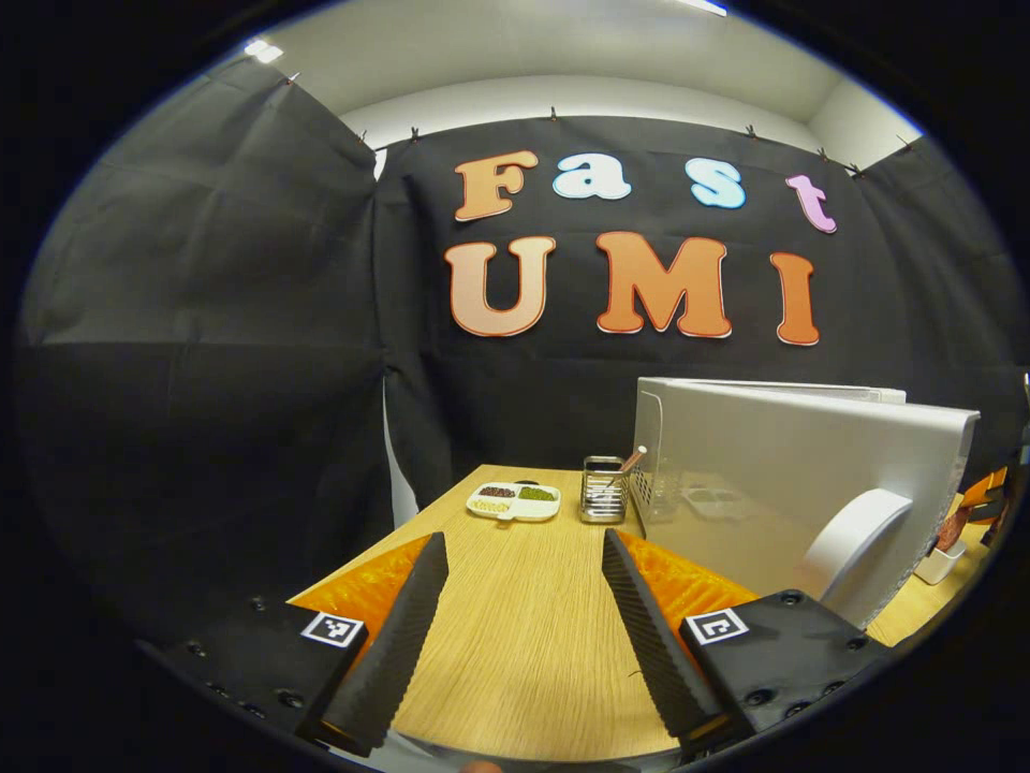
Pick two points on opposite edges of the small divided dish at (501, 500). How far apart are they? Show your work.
True size ≈ 16.3 cm
Edges: (468, 499), (559, 504)
Size in the image = √((559 − 468)² + (504 − 499)²) = 91 px
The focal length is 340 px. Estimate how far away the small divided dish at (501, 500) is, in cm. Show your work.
Depth = focal length × true size / size in the image = 340 × 16.3 / 91 = 60.9 cm
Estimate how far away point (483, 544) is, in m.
0.435
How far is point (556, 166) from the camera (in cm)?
88.1
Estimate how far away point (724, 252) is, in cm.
77.9
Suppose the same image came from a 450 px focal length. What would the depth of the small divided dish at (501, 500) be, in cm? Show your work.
Depth = focal length × true size / size in the image = 450 × 16.3 / 91 = 80.6 cm
